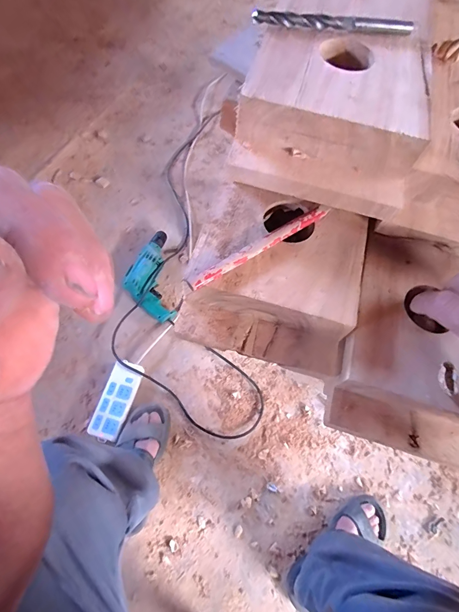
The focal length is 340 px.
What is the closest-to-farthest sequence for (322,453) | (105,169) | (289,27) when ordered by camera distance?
(289,27)
(322,453)
(105,169)

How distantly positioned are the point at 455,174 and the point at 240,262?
0.183 meters

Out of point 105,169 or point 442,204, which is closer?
point 442,204

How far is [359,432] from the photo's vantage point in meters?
0.268

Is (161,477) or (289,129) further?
(161,477)

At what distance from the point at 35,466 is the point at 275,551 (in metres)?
0.742

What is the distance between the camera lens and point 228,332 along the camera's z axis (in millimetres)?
276

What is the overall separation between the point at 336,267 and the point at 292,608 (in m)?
0.816

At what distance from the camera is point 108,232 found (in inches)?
43.22

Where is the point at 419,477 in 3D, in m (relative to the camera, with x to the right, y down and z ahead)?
(0.477, 0.432, 0.846)

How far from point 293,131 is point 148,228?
0.924m

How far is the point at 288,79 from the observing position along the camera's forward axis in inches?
9.74

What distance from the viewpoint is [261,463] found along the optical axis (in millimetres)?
834

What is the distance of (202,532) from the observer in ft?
2.503

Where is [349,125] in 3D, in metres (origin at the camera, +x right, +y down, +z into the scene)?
(0.084, -0.127, 0.236)

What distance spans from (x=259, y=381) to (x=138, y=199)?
2.437ft

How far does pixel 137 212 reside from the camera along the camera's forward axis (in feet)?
3.747

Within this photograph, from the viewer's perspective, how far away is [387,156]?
24.7 centimetres

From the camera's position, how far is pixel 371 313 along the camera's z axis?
0.906 feet

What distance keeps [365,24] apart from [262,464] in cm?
83.7

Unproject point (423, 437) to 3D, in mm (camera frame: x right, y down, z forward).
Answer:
(155, 105, 268)

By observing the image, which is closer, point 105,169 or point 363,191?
point 363,191

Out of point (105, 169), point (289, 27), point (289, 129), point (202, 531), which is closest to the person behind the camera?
point (289, 129)
